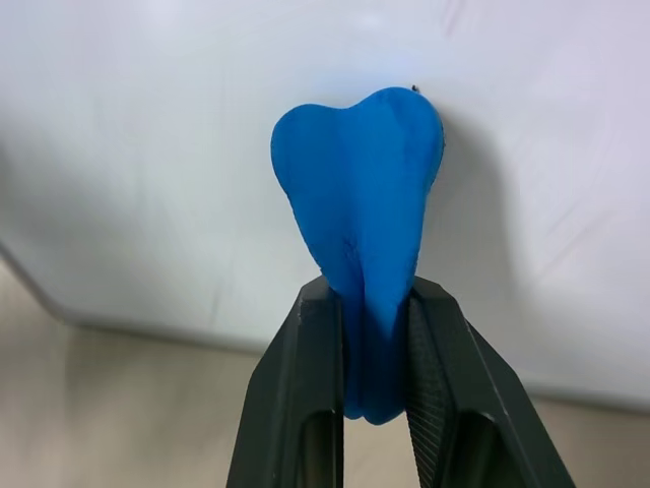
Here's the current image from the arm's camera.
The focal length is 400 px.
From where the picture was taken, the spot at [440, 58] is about 8.6 cm away.
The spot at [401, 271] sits 7.9 cm from the camera.
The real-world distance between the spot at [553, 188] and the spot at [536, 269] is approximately 2.7 cm.
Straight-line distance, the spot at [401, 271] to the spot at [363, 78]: 4.7 cm.
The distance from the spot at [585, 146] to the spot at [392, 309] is 5.7 cm.
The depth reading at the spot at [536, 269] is 11.3 cm.
